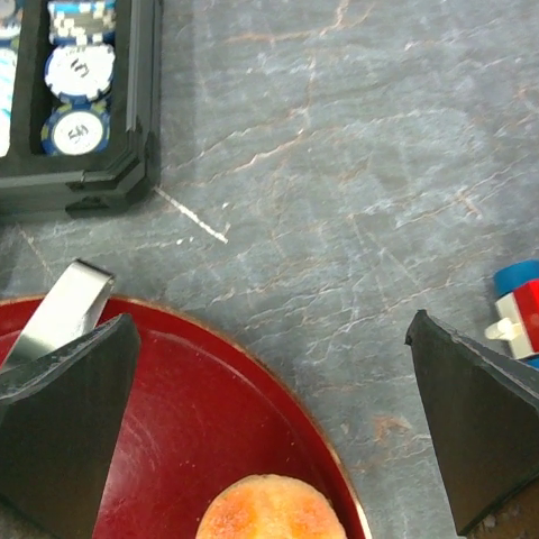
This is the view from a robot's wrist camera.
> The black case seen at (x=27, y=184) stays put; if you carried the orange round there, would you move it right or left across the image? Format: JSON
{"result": "left"}
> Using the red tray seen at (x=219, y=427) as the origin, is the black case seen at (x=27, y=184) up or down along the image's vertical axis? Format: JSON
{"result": "up"}
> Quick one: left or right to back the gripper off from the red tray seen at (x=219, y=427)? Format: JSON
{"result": "right"}
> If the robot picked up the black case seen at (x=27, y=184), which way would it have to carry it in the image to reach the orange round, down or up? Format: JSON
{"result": "down"}
